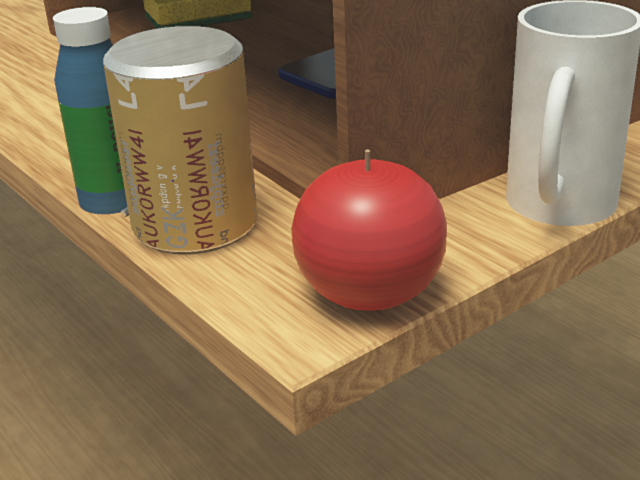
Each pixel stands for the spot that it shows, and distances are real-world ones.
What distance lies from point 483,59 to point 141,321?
1.095 meters

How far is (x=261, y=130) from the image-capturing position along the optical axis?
2.094 ft

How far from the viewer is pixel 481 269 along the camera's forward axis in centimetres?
49.3

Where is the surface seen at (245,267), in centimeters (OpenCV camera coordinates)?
(-4.1, 1.5, 50.5)

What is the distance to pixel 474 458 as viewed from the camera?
1227mm

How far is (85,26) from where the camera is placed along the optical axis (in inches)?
20.14

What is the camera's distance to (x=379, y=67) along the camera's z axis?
1.618 feet

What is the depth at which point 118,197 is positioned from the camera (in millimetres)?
560

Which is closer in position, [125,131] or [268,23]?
[125,131]

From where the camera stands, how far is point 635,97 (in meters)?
0.636

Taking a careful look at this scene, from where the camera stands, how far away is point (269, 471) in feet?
4.012

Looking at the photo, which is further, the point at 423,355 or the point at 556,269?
the point at 556,269

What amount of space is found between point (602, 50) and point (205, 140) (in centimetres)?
21.0

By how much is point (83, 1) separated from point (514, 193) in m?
0.514

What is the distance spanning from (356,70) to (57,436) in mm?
973

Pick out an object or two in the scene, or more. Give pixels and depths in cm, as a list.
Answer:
- can [183, 137]: 47.9 cm
- mug [588, 111]: 49.3 cm

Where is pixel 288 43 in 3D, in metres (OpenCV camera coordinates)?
(-0.027, -0.169, 0.794)

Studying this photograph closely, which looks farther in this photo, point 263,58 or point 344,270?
point 263,58
